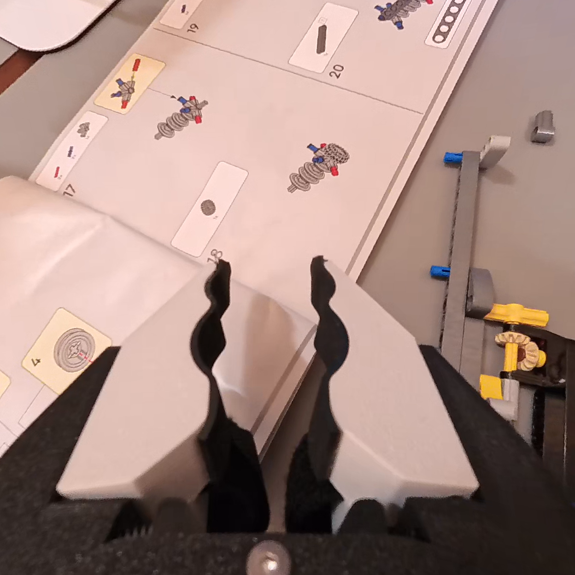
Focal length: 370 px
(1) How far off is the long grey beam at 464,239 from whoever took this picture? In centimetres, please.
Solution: It's roughly 17.8 centimetres from the lens.
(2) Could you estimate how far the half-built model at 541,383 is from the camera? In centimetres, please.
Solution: 15.2 centimetres or so.
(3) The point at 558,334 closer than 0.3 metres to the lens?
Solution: Yep
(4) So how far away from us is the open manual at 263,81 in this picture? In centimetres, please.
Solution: Its depth is about 22.5 centimetres.
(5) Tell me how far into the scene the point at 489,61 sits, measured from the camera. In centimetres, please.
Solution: Approximately 22.5 centimetres.
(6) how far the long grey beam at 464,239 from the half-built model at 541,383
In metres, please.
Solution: Straight line: 0.069 metres.
